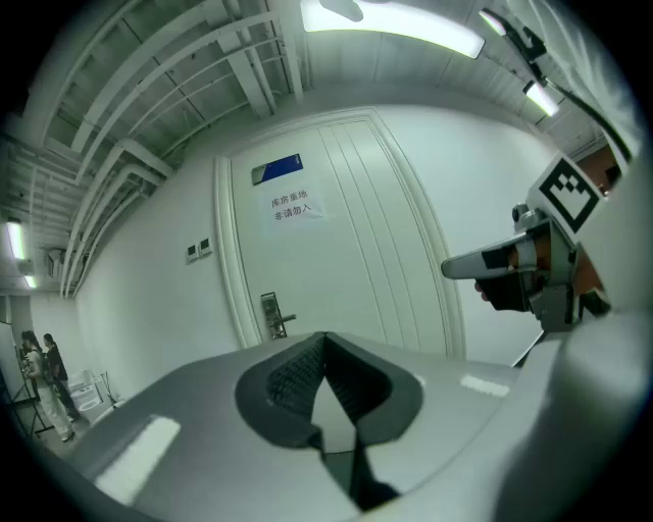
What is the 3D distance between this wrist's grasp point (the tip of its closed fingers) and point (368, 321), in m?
0.577

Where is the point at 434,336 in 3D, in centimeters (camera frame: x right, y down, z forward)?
(49.9, 36.2, 58.9)

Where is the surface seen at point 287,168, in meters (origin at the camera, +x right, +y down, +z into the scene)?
(-0.203, -0.466, 0.710)

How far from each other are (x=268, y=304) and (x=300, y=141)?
869mm

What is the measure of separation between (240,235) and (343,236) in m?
0.494

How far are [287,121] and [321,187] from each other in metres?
0.549

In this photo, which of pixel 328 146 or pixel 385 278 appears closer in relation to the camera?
pixel 385 278

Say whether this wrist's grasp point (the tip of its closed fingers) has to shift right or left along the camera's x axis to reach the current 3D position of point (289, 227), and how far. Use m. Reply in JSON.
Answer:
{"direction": "left", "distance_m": 0.178}

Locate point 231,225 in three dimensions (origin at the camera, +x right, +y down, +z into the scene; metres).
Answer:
(-0.482, -0.170, 0.694)

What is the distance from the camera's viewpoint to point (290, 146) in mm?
726

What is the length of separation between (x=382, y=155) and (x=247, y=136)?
826mm

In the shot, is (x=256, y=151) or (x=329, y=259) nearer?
(x=329, y=259)

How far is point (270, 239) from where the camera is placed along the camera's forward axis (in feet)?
2.222

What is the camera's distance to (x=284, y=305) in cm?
64.5

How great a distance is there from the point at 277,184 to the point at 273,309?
60.1cm

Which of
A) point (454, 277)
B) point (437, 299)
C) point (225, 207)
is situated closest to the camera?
point (454, 277)

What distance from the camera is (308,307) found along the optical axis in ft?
2.096

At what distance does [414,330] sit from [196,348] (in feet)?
3.754

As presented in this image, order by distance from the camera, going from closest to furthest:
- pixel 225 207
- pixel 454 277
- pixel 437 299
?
pixel 454 277, pixel 437 299, pixel 225 207

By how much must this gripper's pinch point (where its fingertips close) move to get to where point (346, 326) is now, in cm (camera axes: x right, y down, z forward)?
(7.5, 23.4, 51.2)

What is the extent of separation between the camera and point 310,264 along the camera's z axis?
0.656 metres

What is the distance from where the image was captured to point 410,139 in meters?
0.681

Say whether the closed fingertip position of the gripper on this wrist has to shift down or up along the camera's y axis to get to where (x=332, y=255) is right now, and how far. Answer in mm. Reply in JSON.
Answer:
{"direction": "up", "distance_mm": 71}

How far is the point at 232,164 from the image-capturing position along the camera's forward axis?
74.1 centimetres

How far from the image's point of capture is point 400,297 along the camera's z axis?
621 mm

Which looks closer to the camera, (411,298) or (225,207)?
(411,298)

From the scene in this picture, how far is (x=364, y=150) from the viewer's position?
0.700 metres
